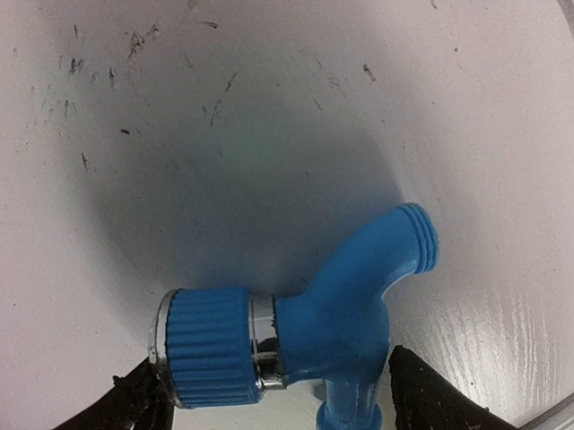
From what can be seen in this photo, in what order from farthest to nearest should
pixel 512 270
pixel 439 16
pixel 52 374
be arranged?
pixel 52 374, pixel 512 270, pixel 439 16

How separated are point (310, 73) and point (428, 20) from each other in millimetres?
39

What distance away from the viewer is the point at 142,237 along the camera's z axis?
0.100 m

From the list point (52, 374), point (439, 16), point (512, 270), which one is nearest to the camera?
point (439, 16)

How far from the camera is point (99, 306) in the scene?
114 millimetres

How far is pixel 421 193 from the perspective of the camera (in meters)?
0.087

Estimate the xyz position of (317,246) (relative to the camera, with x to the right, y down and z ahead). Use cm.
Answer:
(1.1, 1.0, 9.6)

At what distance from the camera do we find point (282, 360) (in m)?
0.075

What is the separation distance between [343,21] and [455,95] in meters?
0.039

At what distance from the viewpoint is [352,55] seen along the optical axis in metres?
0.076

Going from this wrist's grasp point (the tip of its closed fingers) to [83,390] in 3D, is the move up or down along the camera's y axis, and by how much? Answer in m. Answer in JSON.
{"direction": "down", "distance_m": 0.055}

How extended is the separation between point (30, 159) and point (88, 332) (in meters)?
0.083

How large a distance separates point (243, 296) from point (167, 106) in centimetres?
6.0

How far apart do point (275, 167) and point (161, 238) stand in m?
0.046

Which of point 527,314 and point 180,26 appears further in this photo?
point 527,314

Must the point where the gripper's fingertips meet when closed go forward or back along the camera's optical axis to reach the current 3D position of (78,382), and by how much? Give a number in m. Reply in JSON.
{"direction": "forward", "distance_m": 0.045}

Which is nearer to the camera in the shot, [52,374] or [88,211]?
[88,211]

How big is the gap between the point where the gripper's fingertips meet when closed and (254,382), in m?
0.024

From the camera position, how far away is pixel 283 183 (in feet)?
0.294

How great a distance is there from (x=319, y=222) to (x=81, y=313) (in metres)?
0.114

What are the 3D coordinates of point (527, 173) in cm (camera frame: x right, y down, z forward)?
(8.4, -1.4, 8.1)

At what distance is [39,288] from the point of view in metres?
0.115

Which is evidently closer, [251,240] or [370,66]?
[370,66]

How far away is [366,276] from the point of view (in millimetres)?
80

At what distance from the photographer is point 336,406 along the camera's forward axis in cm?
8.8

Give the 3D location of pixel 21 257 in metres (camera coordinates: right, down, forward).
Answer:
(-0.123, 0.020, 0.110)

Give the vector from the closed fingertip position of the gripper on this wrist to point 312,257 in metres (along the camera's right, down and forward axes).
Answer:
(0.008, -0.038, 0.003)
